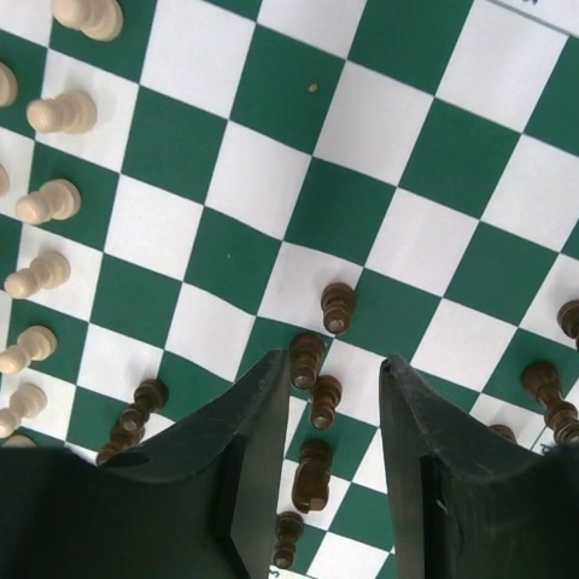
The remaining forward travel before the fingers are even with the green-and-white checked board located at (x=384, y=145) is 0.096m.
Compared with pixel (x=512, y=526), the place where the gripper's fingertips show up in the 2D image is higher.
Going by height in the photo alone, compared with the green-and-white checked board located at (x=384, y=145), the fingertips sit lower.
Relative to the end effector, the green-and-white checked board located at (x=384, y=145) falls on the right.
